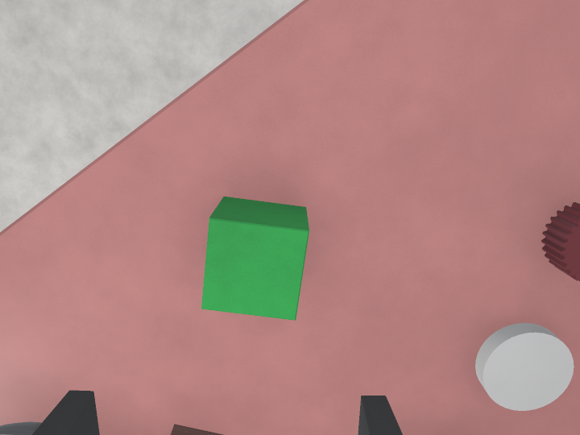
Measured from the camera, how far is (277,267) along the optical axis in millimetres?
231

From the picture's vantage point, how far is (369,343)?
30.0cm

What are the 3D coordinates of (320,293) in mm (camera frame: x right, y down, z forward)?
(20, 50, 290)

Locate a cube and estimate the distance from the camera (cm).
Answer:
(255, 258), 22.9 cm

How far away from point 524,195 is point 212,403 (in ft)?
0.816

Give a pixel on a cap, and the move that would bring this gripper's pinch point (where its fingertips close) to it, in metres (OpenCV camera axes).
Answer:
(524, 366), offset (0.170, 0.040, 0.165)

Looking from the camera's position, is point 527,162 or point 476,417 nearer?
point 527,162

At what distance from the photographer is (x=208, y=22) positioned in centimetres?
93.4

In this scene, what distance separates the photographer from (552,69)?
25.3 cm

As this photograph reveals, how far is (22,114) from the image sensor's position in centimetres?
98.5

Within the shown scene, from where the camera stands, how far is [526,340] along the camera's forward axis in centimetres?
28.4

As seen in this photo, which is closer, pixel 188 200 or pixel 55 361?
pixel 188 200

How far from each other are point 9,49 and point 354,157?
0.989m

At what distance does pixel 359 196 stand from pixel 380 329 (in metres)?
0.093

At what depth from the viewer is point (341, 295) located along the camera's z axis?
0.952ft

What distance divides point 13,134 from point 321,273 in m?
0.982

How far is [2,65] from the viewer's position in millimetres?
958

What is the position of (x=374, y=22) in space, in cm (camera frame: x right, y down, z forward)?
(4.7, -10.8, 24.7)
